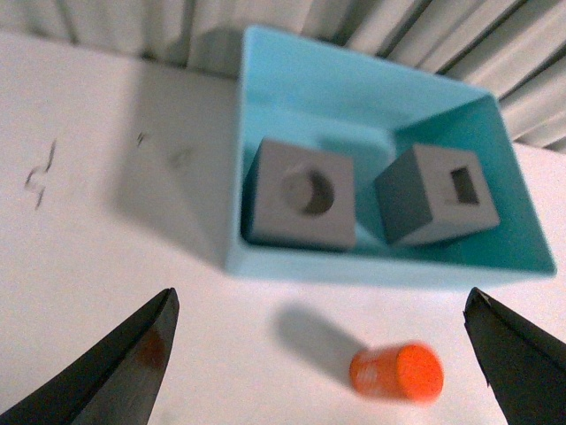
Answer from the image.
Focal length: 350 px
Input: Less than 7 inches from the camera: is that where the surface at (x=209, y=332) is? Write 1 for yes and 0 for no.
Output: 0
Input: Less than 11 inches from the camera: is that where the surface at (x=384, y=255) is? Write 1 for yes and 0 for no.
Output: 0
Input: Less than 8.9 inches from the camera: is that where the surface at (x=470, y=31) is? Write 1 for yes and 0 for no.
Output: 0
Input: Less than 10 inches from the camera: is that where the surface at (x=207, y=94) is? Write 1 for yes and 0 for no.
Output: 0
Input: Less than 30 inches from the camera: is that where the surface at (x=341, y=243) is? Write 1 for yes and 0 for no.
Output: 1
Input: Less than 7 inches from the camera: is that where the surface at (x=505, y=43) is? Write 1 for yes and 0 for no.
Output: 0
